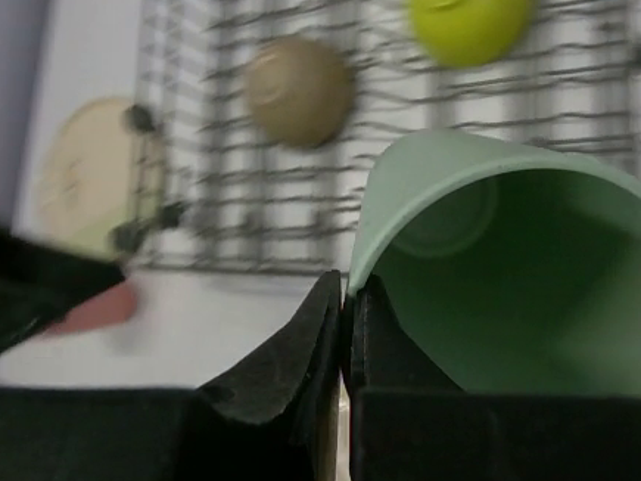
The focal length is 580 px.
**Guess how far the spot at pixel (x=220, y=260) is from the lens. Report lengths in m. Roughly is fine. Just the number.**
0.62

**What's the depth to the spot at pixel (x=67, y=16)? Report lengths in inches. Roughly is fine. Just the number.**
32

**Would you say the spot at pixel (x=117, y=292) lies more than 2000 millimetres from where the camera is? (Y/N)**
N.

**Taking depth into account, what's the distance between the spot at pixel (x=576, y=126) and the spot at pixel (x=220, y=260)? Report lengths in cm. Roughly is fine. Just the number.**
37

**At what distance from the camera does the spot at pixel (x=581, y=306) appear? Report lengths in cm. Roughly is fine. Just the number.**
18

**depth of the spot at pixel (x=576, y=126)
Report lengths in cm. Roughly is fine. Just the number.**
44

